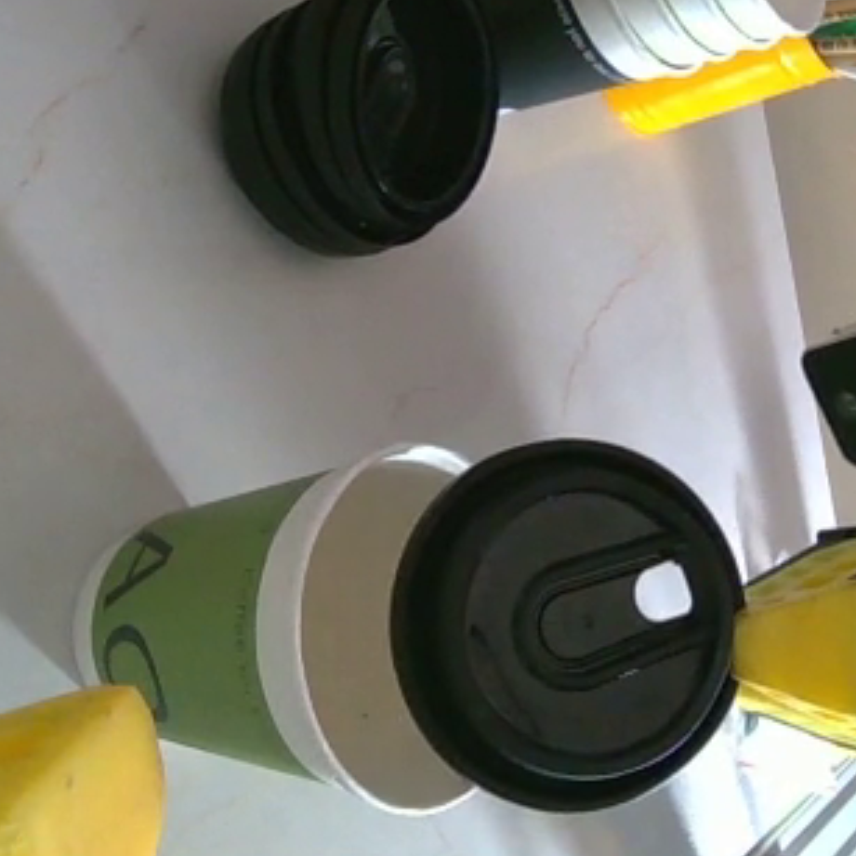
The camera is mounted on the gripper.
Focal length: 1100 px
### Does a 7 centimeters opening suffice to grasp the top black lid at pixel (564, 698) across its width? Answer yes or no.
no

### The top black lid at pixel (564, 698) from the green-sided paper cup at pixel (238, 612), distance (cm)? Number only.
7.8

